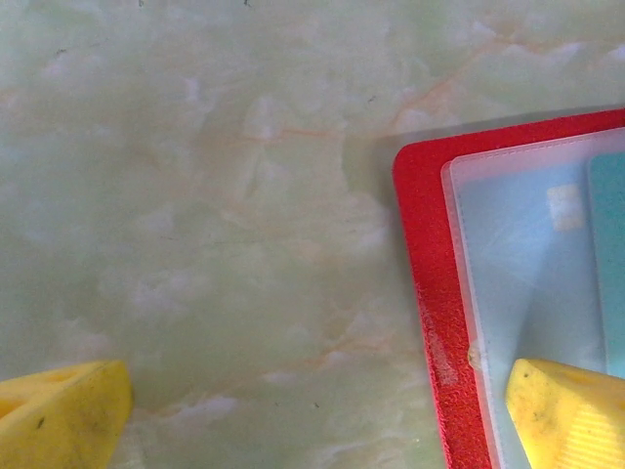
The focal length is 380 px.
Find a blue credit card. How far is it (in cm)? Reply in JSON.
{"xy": [606, 171], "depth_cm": 9.8}
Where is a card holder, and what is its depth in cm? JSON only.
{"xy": [520, 214], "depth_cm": 9.8}
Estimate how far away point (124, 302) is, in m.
0.096
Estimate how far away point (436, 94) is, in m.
0.104
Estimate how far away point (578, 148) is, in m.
0.099
